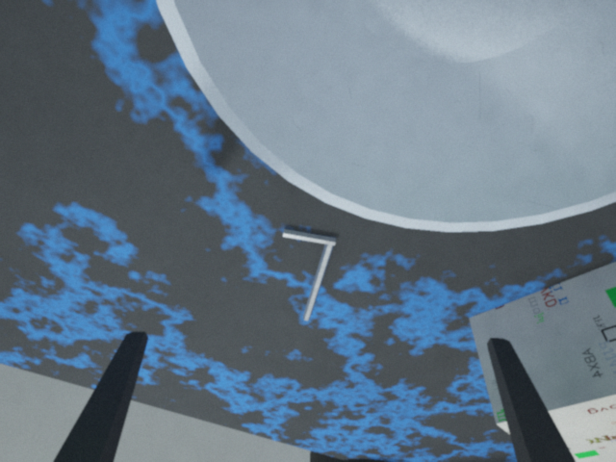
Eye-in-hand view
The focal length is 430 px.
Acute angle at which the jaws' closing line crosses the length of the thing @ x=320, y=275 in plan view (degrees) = 79
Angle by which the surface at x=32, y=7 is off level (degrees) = 0
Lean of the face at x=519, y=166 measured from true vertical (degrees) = 31
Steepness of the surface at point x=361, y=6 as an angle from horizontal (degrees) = 0
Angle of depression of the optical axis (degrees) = 46
